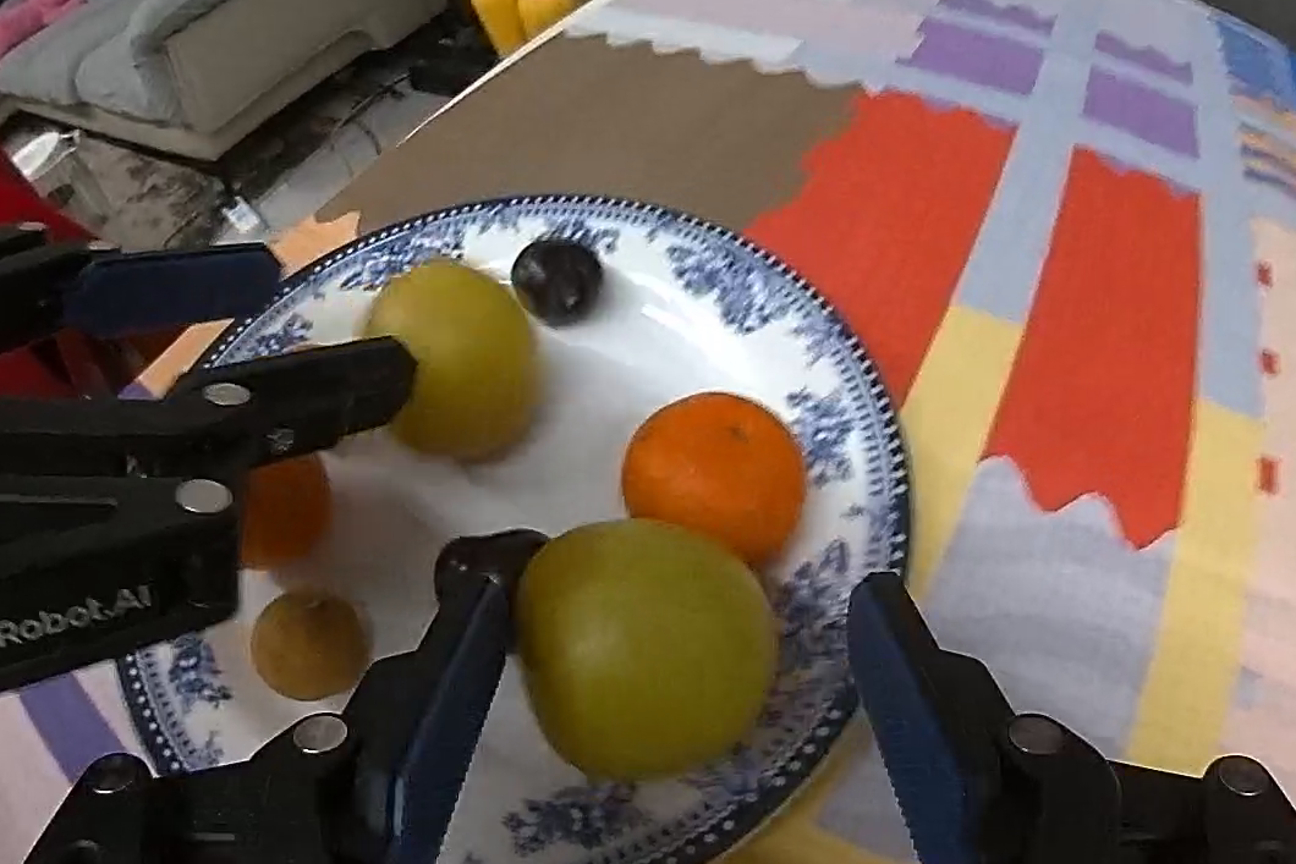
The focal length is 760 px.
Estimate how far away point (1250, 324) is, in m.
0.206
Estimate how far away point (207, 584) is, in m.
0.078
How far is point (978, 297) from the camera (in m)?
0.222
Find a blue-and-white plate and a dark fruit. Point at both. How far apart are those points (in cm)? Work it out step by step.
Blue-and-white plate: pixel (696, 308), depth ≈ 21.6 cm
Dark fruit: pixel (559, 275), depth ≈ 20.9 cm
Offset across the image ≈ 4.0 cm
Depth offset = 21.6 − 20.9 = 0.7 cm
Straight-line distance = √(offset across the image² + depth offset²) = √(4.0² + 0.7²) = 4.1 cm
